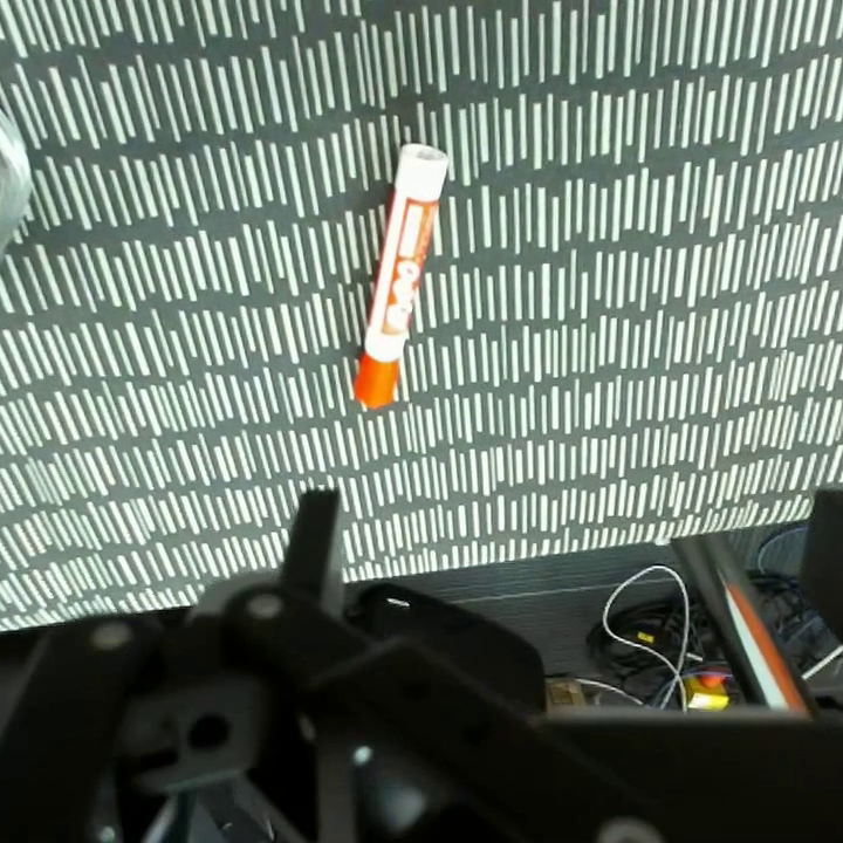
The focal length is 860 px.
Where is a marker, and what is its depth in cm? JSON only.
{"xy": [420, 159], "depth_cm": 33.0}
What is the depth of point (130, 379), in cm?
38.9
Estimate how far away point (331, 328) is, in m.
0.38
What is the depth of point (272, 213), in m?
0.35
